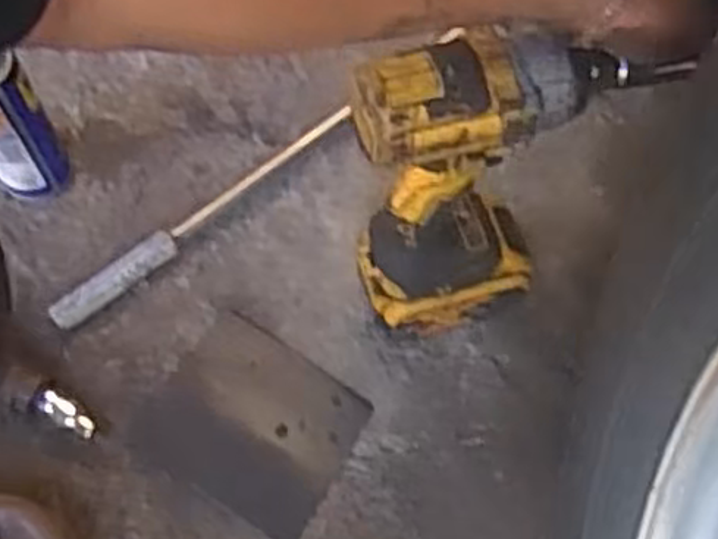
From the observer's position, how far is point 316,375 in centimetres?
70.7

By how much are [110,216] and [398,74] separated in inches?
12.83

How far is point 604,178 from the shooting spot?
77.0cm

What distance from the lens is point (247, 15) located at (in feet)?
1.333

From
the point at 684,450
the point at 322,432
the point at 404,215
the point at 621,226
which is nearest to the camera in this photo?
the point at 684,450

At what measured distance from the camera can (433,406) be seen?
704 mm

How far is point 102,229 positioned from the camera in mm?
759

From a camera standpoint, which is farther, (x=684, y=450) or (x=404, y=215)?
(x=404, y=215)

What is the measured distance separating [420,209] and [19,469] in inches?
12.51

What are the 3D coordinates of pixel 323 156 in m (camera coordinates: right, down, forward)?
(-0.027, -0.087, 0.781)

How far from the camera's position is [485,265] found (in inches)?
26.30

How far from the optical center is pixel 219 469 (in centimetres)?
68.0

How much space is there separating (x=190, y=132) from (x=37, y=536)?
32.7 centimetres

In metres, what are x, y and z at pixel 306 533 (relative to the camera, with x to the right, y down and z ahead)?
(-0.035, 0.174, 0.663)

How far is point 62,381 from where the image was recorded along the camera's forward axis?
2.288ft

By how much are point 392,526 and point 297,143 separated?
0.978 ft

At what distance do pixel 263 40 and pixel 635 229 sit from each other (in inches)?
16.48

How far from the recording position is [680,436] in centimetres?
37.5

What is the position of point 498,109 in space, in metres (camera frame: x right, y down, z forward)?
(0.073, -0.083, 0.524)

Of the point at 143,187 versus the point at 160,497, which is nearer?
the point at 160,497

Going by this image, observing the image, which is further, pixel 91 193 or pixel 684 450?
pixel 91 193

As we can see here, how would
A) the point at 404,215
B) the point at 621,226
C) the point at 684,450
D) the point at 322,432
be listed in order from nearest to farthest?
1. the point at 684,450
2. the point at 404,215
3. the point at 322,432
4. the point at 621,226

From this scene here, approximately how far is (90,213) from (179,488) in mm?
223
